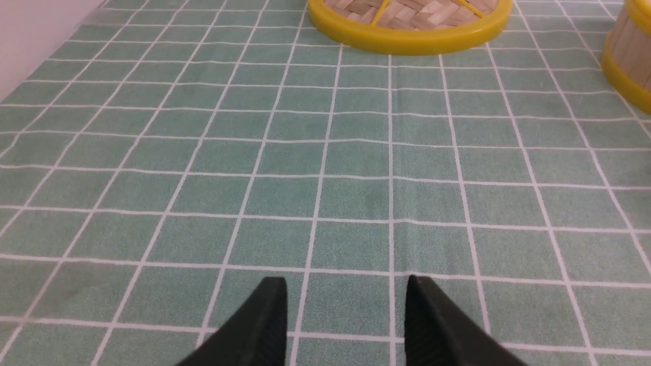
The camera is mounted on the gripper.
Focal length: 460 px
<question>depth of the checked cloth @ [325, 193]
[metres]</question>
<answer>The checked cloth @ [325, 193] sits about 0.309m away.</answer>
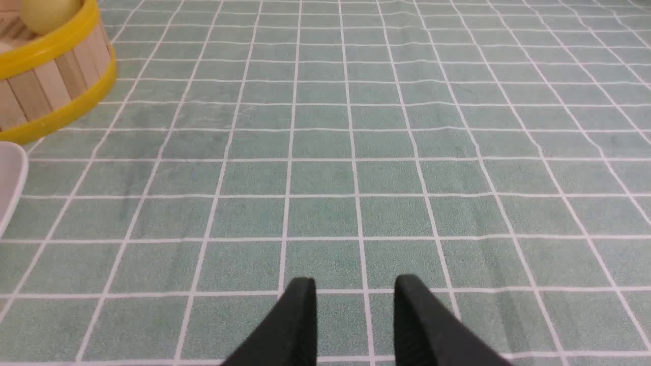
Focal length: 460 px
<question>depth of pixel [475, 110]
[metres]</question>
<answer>Pixel [475, 110] sits about 0.405m away.</answer>
